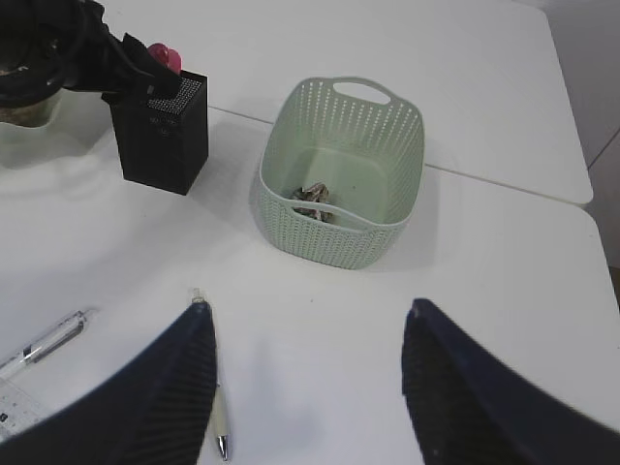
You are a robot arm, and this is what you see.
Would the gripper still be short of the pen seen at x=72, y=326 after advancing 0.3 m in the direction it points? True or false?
false

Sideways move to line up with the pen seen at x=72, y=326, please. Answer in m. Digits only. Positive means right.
-0.191

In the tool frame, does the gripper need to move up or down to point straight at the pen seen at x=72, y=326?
down

